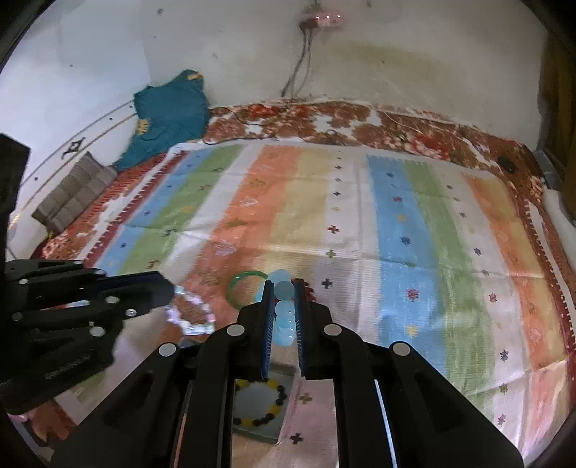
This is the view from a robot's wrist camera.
Operator: What is the depth value of the spot at pixel [185, 85]? Measure in mm. No need to be exact.
Robot: approx. 834mm
Operator: What is the depth value of the spot at pixel [284, 52]? Measure in mm. No need to be exact.
Robot: approx. 696mm
Operator: What is the depth value of the spot at pixel [423, 315]? Measure in mm. No need to be exact.
Robot: approx. 276mm
Operator: What is the depth value of the spot at pixel [299, 390]? Measure in mm. No need to be exact.
Robot: approx. 227mm
Operator: What is the depth value of the spot at pixel [188, 211]? Measure in mm. No need to be exact.
Robot: approx. 474mm
